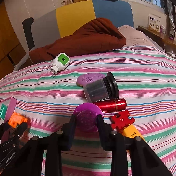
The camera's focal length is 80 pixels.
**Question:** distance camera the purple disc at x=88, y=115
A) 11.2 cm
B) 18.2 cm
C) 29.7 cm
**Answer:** A)

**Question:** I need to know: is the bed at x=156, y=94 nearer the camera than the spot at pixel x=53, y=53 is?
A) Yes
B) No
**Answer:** A)

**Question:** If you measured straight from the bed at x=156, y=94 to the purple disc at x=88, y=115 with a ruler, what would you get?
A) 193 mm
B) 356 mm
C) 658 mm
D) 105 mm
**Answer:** A)

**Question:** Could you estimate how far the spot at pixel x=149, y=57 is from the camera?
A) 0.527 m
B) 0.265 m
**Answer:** B)

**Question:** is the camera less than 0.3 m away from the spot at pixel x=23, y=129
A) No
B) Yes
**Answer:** B)

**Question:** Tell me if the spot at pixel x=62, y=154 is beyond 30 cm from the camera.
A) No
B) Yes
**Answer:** A)

